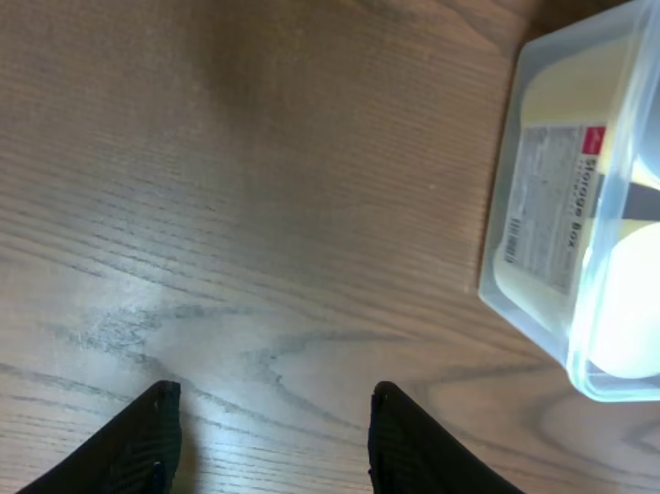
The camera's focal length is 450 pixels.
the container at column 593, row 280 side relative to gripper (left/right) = right
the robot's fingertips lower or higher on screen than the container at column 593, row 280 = lower
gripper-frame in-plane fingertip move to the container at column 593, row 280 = right: 14.4 cm; down: 2.5 cm
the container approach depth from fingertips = 10.0 cm
